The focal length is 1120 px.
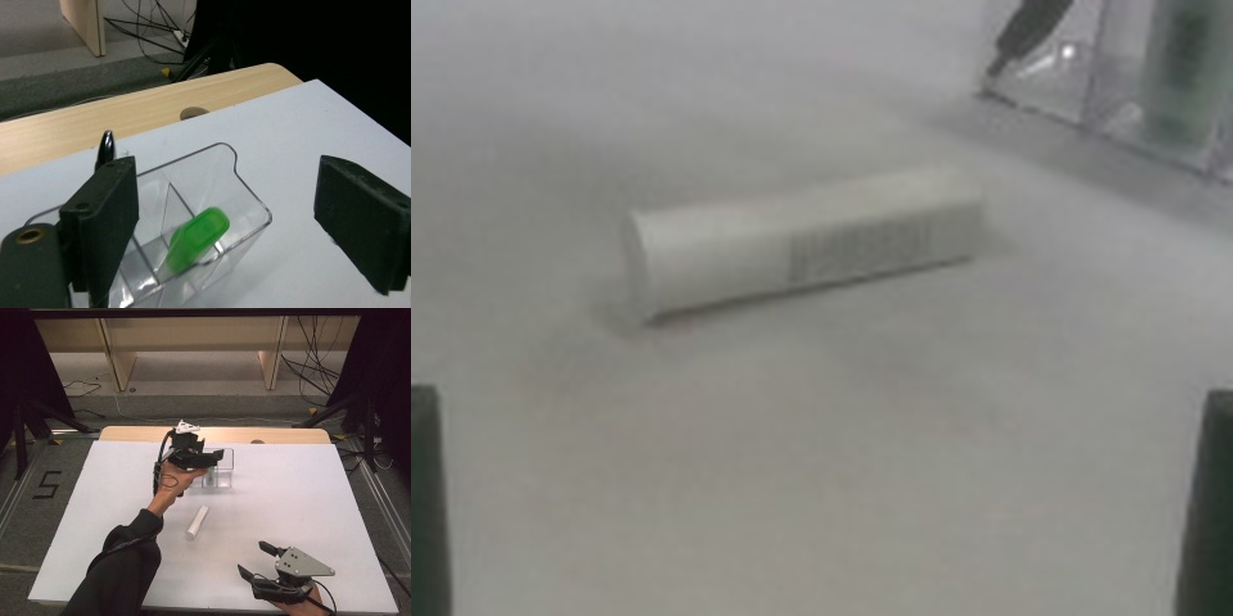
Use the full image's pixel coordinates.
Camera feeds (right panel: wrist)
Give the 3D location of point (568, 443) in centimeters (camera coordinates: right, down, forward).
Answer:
(-5.5, 2.9, 23.4)

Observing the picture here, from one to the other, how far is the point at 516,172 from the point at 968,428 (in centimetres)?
16.3

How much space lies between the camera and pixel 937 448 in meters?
0.238

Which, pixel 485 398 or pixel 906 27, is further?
pixel 906 27

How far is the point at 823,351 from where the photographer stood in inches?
10.37

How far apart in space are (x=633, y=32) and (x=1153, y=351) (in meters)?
0.232

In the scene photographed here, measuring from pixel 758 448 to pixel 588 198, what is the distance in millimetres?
115

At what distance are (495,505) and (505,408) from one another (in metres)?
0.030

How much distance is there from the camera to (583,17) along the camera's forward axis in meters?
0.422

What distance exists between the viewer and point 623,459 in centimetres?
23.1

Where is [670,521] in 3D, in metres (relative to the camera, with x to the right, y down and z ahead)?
(-0.030, 0.042, 0.217)

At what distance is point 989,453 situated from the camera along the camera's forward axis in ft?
0.775

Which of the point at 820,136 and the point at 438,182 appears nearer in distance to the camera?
the point at 438,182

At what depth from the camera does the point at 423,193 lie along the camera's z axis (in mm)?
316

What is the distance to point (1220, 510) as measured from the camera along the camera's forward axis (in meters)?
0.097

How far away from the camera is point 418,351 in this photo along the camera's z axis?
258 mm

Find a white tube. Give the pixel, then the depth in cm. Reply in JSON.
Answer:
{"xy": [804, 243], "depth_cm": 27.1}

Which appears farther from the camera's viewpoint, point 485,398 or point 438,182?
point 438,182
